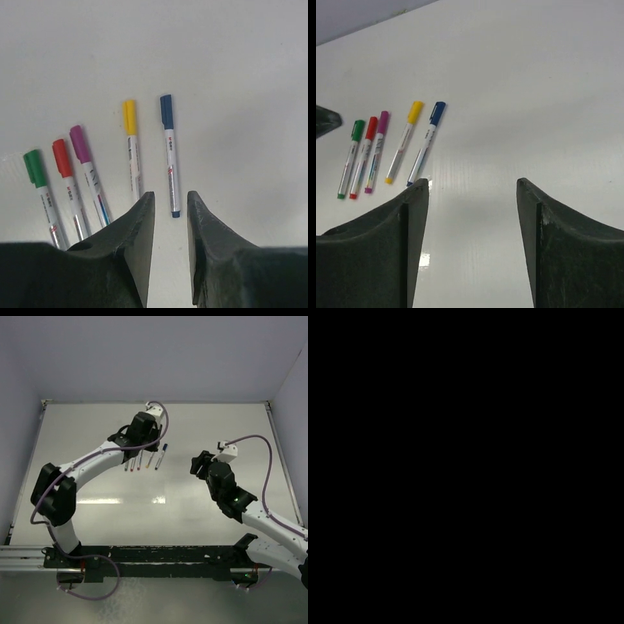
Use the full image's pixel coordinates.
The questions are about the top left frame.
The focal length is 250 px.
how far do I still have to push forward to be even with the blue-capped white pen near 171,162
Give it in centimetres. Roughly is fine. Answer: 11 centimetres.
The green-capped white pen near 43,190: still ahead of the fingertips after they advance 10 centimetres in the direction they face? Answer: No.
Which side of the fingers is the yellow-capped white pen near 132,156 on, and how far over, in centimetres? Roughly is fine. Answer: 5 centimetres left.
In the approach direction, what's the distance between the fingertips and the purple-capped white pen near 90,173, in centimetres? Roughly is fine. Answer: 9 centimetres.
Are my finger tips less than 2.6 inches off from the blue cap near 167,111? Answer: No.
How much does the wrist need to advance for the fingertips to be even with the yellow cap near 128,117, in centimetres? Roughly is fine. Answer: 14 centimetres.
